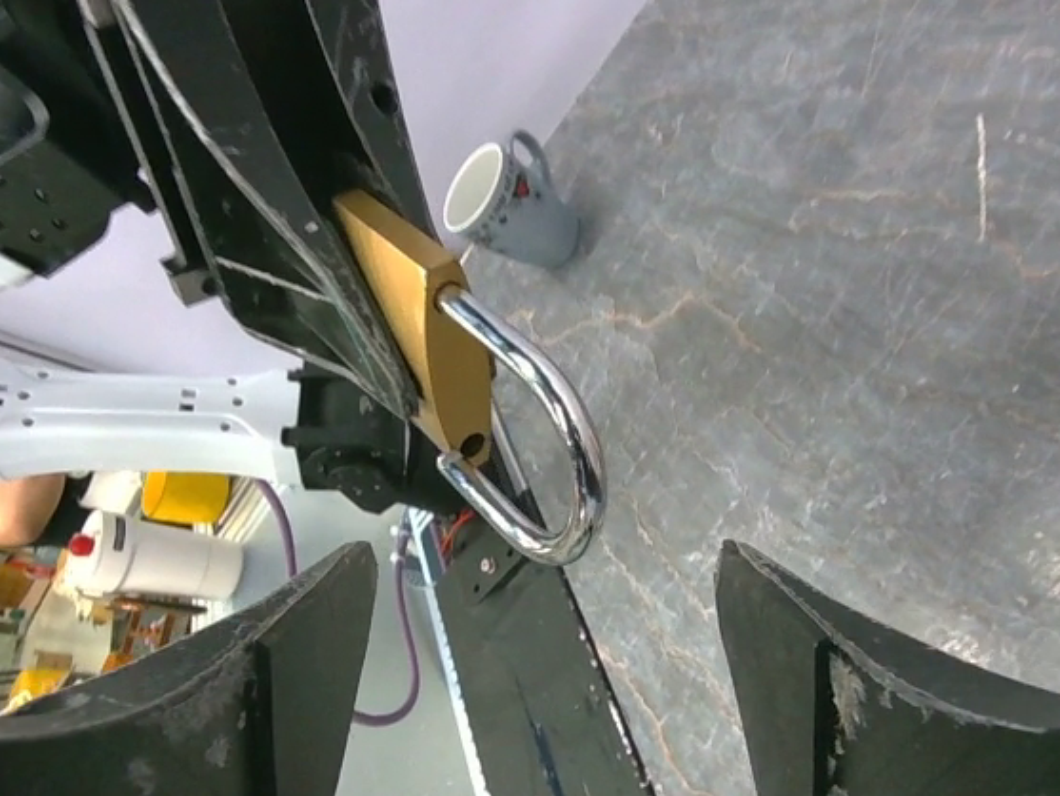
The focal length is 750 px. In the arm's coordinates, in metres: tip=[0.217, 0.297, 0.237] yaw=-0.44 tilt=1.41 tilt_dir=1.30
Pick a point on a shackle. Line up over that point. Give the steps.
Shackle: at (545, 448)
Going straight down, the gripper lands at: (959, 693)
Offset right in the image ~ -0.236 m
Offset up in the image ~ 0.201 m
Image right, in the arm's axes = (cos(yaw), sin(yaw)) = (cos(-0.44), sin(-0.44)) = (0.905, -0.426)
Image up, in the arm's axes = (-sin(yaw), cos(yaw)) = (0.426, 0.905)
Move = offset right * image right + offset up * image up = -0.236 * (0.905, -0.426) + 0.201 * (0.426, 0.905) = (-0.128, 0.282) m
Target = tip + move = (0.217, 0.297) + (-0.128, 0.282) = (0.089, 0.579) m
Length of the move = sqrt((-0.128)**2 + 0.282**2) = 0.310 m
Lined up already (within 0.02 m)? 0.310 >= 0.02, so no
